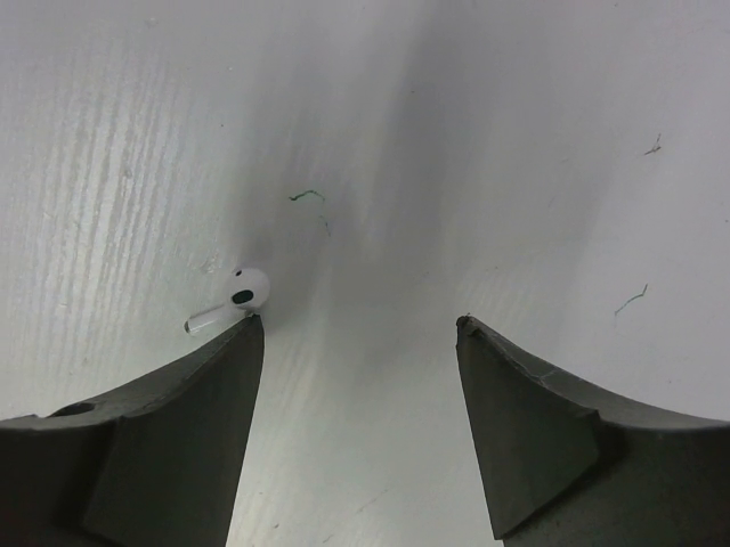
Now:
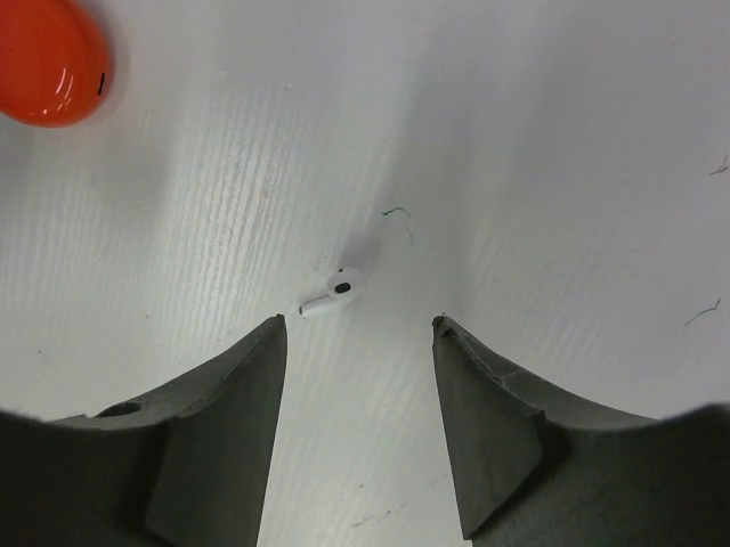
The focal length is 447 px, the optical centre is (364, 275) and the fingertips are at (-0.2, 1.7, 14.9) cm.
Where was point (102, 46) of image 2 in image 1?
out of view
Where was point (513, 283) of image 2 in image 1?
[448, 277]
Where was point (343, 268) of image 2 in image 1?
[242, 270]
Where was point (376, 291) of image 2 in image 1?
[287, 295]
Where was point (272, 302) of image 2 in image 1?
[146, 318]
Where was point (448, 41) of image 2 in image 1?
out of view
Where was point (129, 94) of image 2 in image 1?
out of view
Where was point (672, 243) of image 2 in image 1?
[607, 228]
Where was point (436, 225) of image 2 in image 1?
[357, 211]
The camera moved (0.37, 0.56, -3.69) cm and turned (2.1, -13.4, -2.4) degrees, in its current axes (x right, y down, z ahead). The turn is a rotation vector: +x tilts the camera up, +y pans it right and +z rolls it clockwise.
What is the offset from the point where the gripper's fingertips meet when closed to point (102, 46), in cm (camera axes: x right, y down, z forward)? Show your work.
In image 1: out of view, so can't triangulate
Estimated depth ~ 16.0 cm
Right of the camera ~ -9.6 cm
Down from the camera ~ -8.3 cm
From the fingertips = (right, down, depth) - fingertips = (-9.6, -8.3, 16.0) - (-0.2, 1.7, 14.9) = (-9.4, -10.0, 1.1) cm
Between the fingers? no
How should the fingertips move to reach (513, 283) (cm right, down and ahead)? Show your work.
In image 1: (448, 277)
Lens distortion: small
With the camera's turn undone = (448, 277) rotated by (-2.1, 13.4, 2.4) degrees = (563, 300)
Shift in x = 563 - 513 = 50 px
Pixels from centre = 563 - 364 = 199 px
Depth = (focal length * move right - pixels from centre * move ahead) / shift = (447 * 0.37 - 199 * (-3.69)) / 50 = (165.39 - (-734.31)) / 50 = 899.7 / 50 = 18.0 cm
Right of the camera = (x - centre x) * depth / focal length = (513 - 364) * 18.0 / 447 = 6.0 cm
Down from the camera = (y - centre y) * depth / focal length = (283 - 275) * 18.0 / 447 = 0.3 cm
From the fingertips = (right, down, depth) - fingertips = (6.0, 0.3, 18.0) - (-0.2, 1.7, 14.9) = (6.2, -1.4, 3.1) cm
Between the fingers? no
